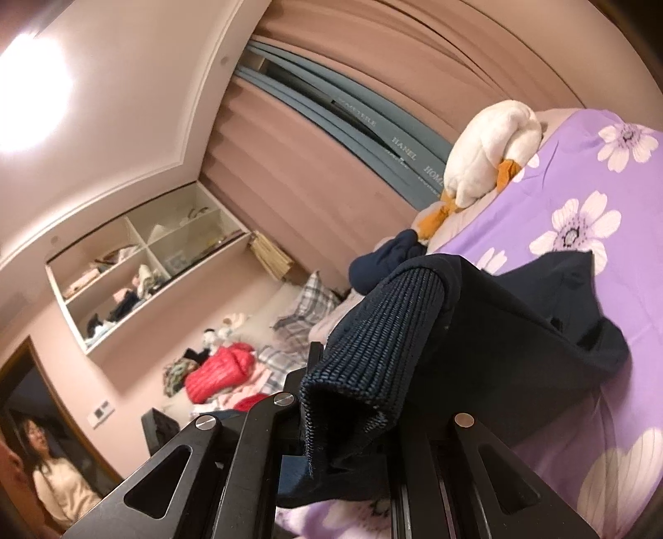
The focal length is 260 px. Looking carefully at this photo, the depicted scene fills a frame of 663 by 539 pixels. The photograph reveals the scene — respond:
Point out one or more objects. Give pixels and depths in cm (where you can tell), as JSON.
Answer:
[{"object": "red jacket", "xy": [219, 369], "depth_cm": 111.8}, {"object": "person", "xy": [53, 472]}]

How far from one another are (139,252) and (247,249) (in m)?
0.985

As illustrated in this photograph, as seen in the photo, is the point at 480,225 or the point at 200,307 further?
the point at 200,307

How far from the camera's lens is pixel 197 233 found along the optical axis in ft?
6.404

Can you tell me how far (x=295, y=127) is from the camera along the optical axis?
4.807ft

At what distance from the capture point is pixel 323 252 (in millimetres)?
1940

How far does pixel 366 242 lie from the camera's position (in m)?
1.736

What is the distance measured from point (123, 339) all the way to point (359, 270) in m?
1.553

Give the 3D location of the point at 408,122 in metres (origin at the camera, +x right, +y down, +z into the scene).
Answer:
(0.438, -0.900, 1.168)

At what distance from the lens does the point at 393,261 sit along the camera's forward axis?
0.854m

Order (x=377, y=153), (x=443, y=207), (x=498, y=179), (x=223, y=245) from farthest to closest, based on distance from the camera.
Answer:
(x=223, y=245)
(x=377, y=153)
(x=443, y=207)
(x=498, y=179)

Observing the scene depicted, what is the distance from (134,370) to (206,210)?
1502mm

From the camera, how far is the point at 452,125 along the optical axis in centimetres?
107.1

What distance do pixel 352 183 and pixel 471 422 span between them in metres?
1.631

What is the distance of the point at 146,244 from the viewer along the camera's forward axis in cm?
152.0

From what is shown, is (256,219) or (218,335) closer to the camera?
(218,335)

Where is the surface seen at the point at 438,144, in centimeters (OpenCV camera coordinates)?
(60.0, -77.6, 117.5)

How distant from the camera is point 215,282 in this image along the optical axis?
1.929m
